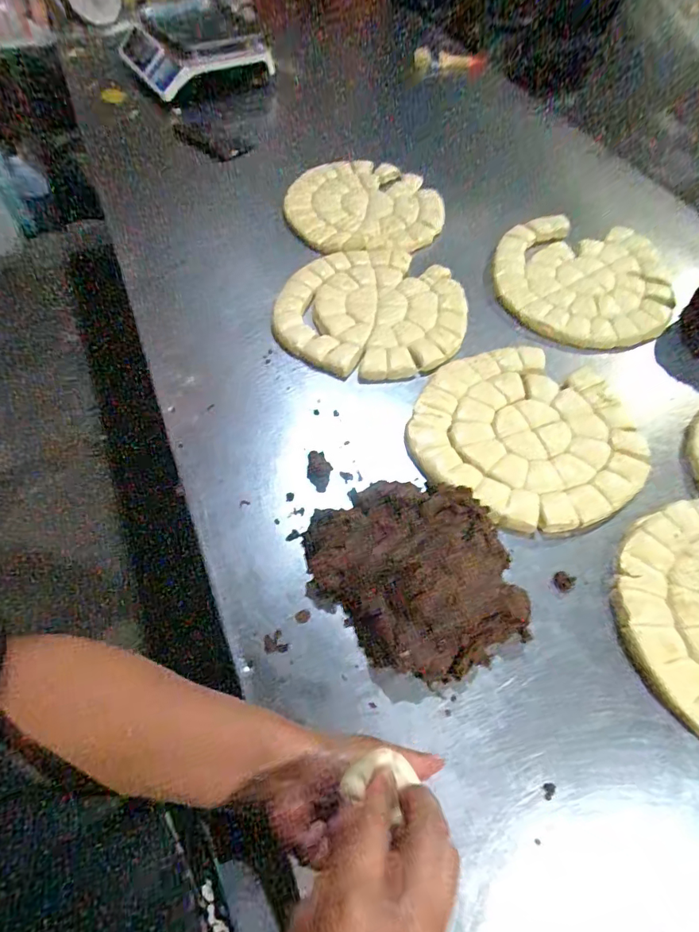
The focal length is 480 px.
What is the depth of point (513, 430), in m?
0.71
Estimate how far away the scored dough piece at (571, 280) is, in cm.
92.6
